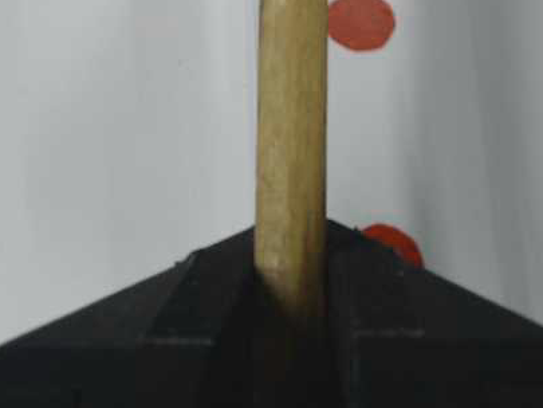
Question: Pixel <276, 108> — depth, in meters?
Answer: 0.13 meters

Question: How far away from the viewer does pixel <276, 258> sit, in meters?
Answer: 0.13 meters

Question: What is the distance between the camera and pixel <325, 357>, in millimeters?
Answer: 127 millimeters

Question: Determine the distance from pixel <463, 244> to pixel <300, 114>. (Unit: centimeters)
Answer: 10 centimeters

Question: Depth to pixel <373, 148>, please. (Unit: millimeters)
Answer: 221 millimeters

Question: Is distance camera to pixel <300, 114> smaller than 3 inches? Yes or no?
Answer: no

